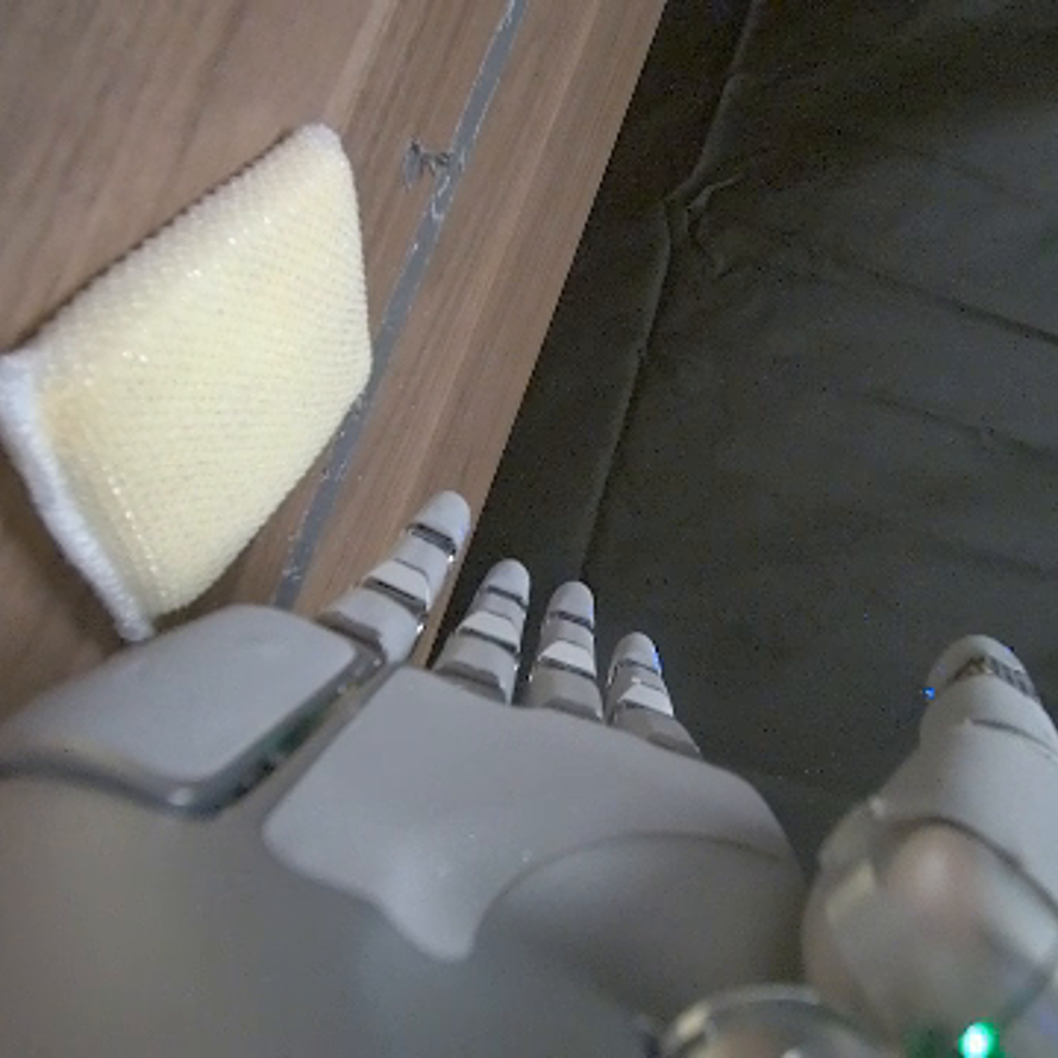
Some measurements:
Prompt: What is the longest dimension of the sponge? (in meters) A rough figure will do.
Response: Looks like 0.10 metres.

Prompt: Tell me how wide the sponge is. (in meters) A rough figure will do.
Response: Roughly 0.07 metres.

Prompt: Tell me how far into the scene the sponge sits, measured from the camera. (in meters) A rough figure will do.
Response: Maybe 0.13 metres.

